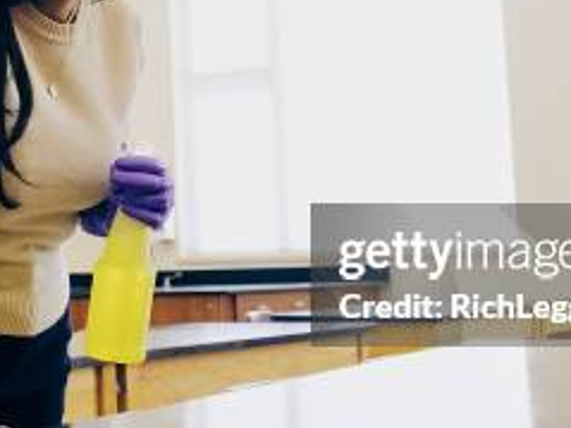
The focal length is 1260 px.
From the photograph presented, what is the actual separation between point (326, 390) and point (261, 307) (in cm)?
458

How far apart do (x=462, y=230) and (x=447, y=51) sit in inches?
35.6

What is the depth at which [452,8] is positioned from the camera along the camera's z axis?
252 inches

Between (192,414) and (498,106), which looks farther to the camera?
(498,106)

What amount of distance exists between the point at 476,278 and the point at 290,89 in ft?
4.65

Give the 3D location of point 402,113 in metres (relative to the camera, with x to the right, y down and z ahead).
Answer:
(0.60, -0.52, 6.52)

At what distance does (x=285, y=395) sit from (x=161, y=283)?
5333 millimetres

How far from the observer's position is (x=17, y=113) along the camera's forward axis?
114 cm

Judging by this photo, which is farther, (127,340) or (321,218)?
(321,218)

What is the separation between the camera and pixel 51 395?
1.33 meters

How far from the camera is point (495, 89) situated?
6.30 metres

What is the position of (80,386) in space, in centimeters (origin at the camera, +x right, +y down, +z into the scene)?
(-47, 39, 286)

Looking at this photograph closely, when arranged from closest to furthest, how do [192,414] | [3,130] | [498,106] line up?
[3,130]
[192,414]
[498,106]

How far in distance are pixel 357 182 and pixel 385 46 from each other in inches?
28.5

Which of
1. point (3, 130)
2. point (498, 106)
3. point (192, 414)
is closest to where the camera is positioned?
point (3, 130)

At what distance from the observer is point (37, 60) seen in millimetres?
1223

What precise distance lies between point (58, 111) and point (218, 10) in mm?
5868

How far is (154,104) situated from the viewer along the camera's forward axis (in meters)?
7.08

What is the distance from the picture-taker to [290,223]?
6802 millimetres

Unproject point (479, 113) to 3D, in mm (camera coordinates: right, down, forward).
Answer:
(960, -503, 6349)

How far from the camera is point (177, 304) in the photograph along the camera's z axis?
6.16 meters

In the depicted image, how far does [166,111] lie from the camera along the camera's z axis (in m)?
7.03

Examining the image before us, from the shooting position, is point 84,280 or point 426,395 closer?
point 426,395
